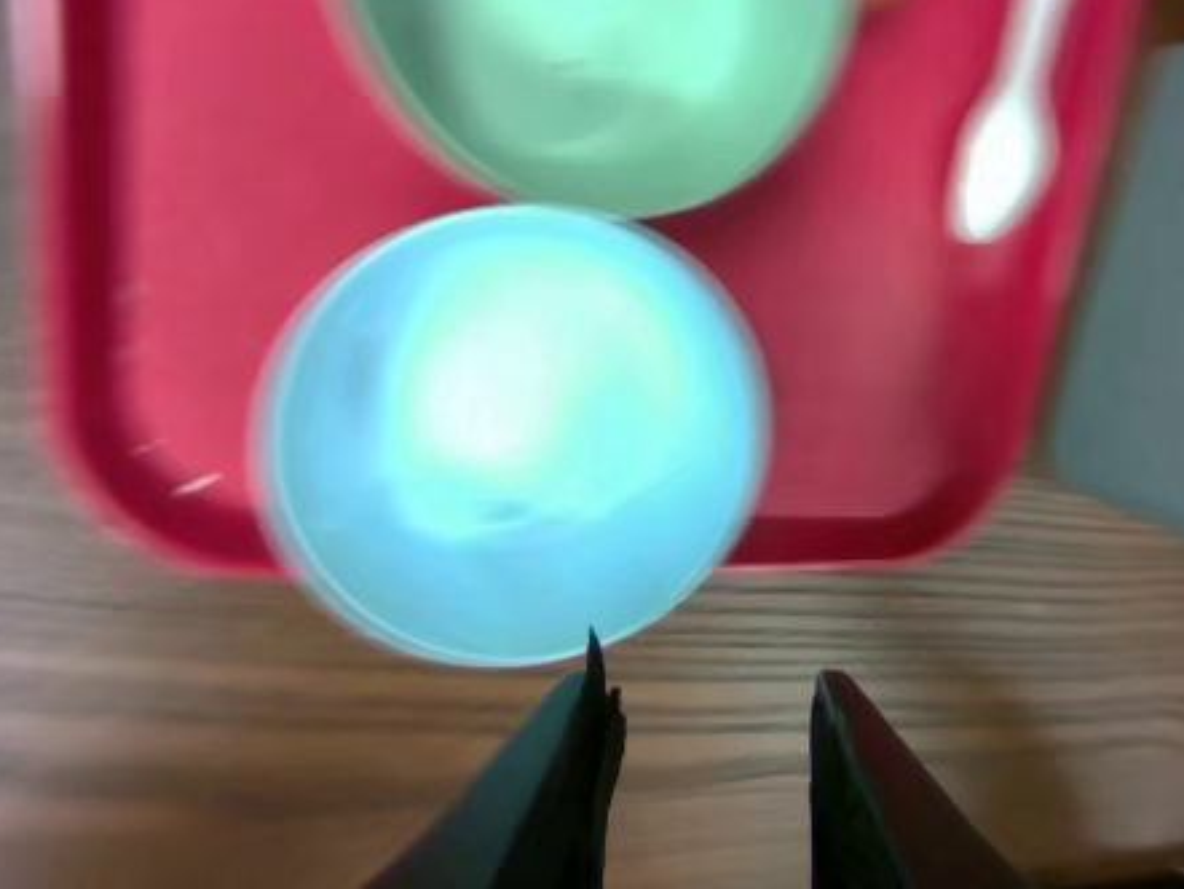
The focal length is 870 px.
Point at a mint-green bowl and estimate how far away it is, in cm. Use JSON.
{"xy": [593, 46], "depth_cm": 24.0}
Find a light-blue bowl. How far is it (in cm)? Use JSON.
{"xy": [512, 435], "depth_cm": 24.8}
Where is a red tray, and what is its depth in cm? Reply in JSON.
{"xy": [151, 328], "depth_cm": 22.4}
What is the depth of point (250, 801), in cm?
27.2
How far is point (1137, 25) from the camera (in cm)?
30.5
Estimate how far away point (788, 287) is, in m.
0.28
